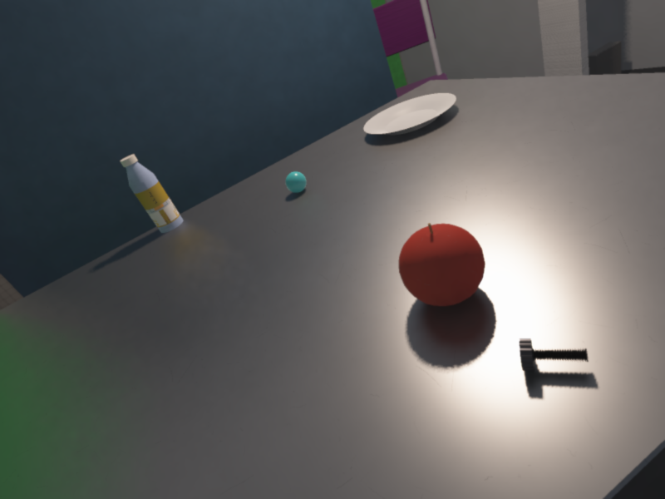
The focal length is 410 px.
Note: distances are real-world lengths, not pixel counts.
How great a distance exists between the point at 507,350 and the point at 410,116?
0.694 metres

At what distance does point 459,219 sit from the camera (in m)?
0.513

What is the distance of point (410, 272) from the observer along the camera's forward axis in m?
0.372

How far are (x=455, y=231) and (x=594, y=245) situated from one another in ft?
0.466

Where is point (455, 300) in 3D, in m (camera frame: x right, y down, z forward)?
(0.111, 0.046, 0.369)

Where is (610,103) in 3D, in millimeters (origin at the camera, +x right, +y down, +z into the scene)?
(422, -222, 621)

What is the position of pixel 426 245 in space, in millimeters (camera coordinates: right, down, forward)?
(83, -3, 365)

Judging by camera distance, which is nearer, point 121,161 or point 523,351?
point 523,351

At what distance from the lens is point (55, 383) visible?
54.2 cm

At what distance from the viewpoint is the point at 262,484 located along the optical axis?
31.3 centimetres

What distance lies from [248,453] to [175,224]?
2.122 feet

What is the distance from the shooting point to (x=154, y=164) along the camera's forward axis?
1.085 metres

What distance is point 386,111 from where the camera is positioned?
3.150 feet

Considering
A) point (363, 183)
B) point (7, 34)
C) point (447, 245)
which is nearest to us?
point (447, 245)

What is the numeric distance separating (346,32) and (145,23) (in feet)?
1.772

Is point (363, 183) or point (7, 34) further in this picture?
point (7, 34)

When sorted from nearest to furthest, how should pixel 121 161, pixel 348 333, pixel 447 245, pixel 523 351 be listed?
pixel 523 351, pixel 447 245, pixel 348 333, pixel 121 161

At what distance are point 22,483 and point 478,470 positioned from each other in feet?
1.444

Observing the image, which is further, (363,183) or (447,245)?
(363,183)

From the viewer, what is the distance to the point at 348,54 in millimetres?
1215

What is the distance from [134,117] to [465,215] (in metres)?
0.892

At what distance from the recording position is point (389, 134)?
860mm

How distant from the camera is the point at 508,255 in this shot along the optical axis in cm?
42.4
